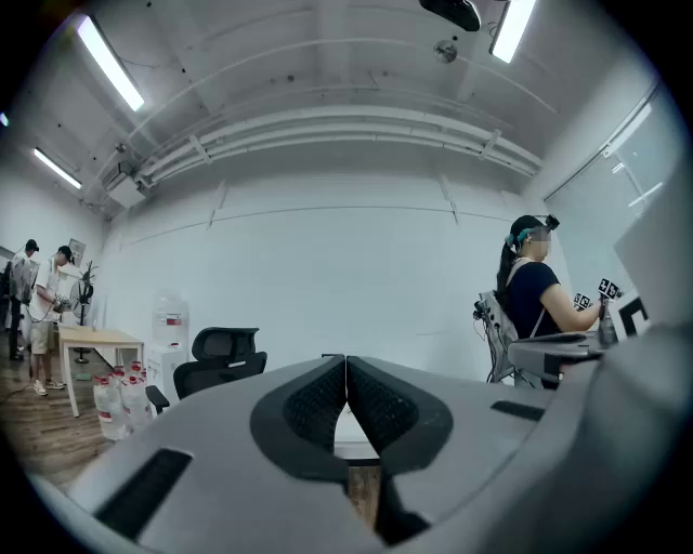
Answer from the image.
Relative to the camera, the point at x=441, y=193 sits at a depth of 4.8 feet.
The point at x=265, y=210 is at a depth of 4.8 feet.
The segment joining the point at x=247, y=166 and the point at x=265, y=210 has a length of 3.1 feet.
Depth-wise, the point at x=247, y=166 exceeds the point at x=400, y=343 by 1.9 feet.
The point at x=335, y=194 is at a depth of 4.9 feet.
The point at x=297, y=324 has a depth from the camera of 3.8 feet.
